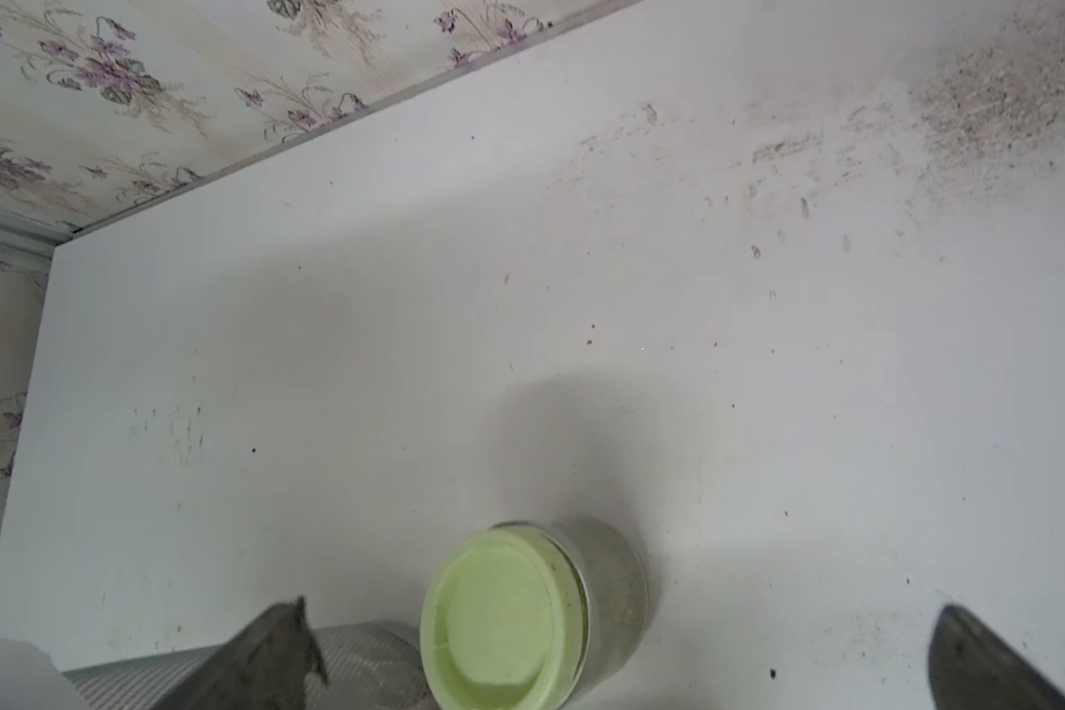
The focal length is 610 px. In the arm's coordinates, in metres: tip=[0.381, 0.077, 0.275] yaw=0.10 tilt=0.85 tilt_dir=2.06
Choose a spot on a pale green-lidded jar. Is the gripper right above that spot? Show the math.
Pale green-lidded jar: pixel (501, 630)
Spot straight below the gripper: (813, 542)
Error right in the image ≈ -0.130 m
Error up in the image ≈ -0.035 m
Image right, in the arm's axes = (cos(yaw), sin(yaw)) = (cos(0.10), sin(0.10)) = (0.995, 0.100)
Image up, in the arm's axes = (-sin(yaw), cos(yaw)) = (-0.100, 0.995)
Move = error right × image right + error up × image up = -0.130 × (0.995, 0.100) + (-0.035) × (-0.100, 0.995) = (-0.126, -0.048) m
Goal = tip + move = (0.381, 0.077) + (-0.126, -0.048) = (0.255, 0.029) m
Distance to move = √((-0.126)² + (-0.048)²) = 0.135 m
Lined up (within 0.02 m)? 0.135 ≥ 0.02, so no
